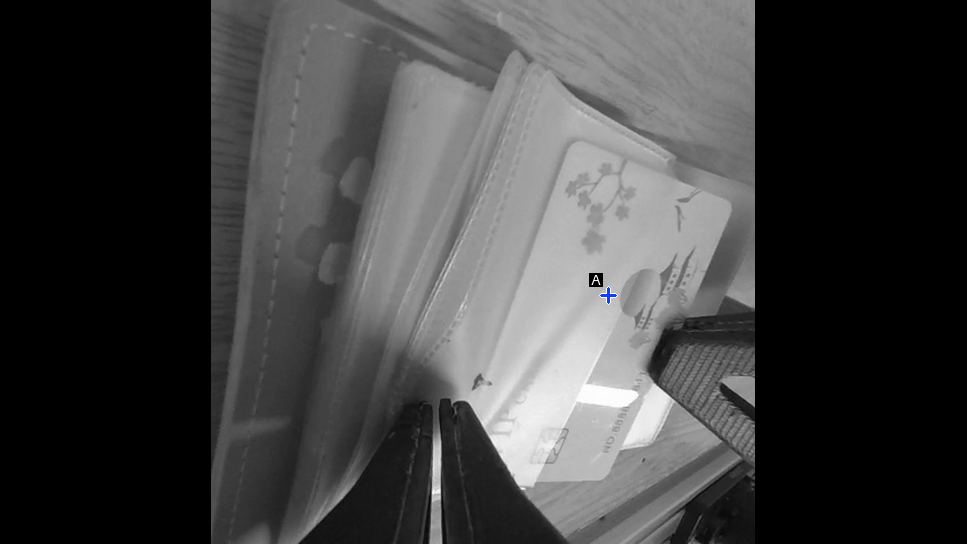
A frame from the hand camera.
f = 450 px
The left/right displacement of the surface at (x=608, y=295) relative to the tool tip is 41 mm to the right.
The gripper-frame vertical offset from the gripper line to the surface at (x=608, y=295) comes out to 20 mm up.
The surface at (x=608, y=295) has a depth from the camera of 106 mm.
